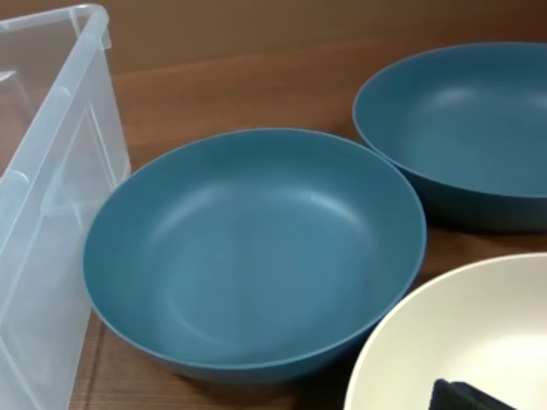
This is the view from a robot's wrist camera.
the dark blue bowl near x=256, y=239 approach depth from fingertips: 23.0 centimetres
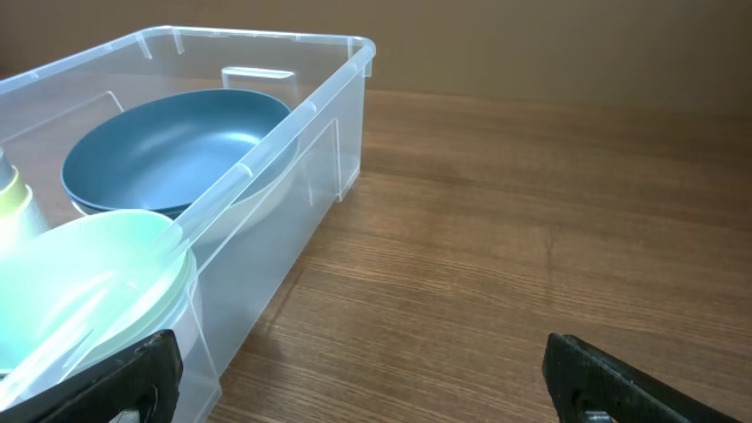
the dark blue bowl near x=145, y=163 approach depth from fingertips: 30.5 centimetres
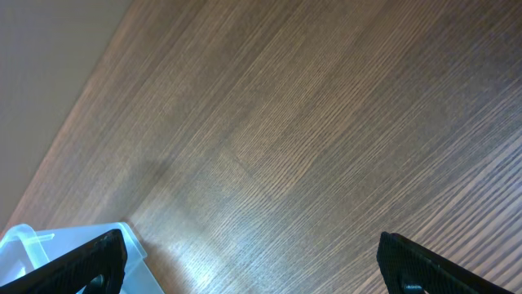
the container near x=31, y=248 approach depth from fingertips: 13.0 centimetres
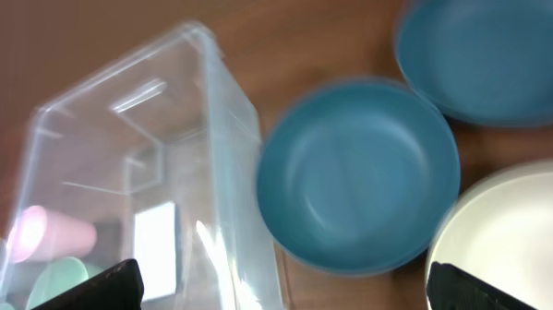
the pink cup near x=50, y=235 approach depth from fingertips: 23.0 centimetres
